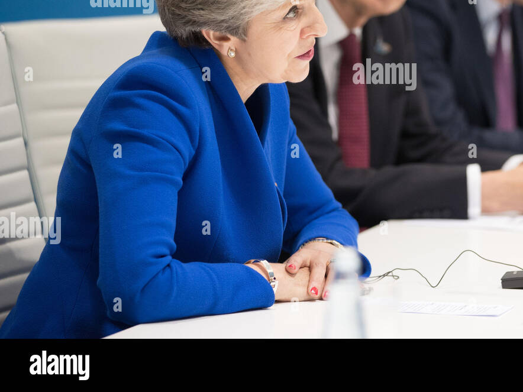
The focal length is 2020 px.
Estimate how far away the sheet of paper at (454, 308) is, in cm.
284.2
